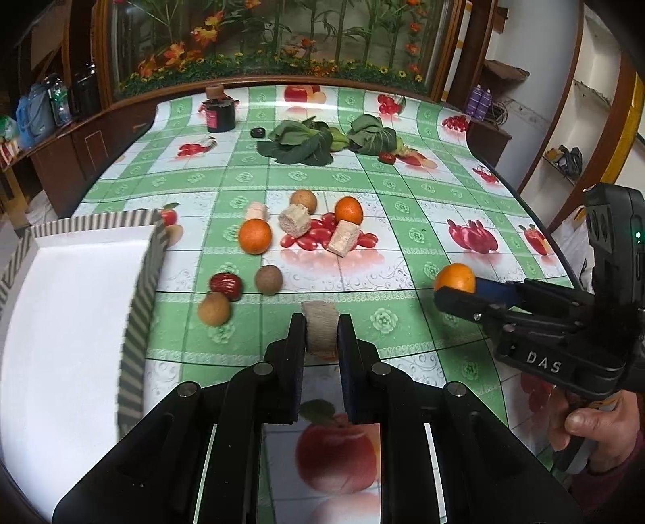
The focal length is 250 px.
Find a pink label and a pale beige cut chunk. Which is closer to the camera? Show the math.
Pink label: pixel (211, 117), depth ~ 36.3 cm
Pale beige cut chunk: pixel (346, 235), depth ~ 21.6 cm
Comparison: 21.6 < 36.3
Answer: pale beige cut chunk
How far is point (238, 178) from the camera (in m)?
0.290
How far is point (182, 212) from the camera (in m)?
0.242
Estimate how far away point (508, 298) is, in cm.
15.2
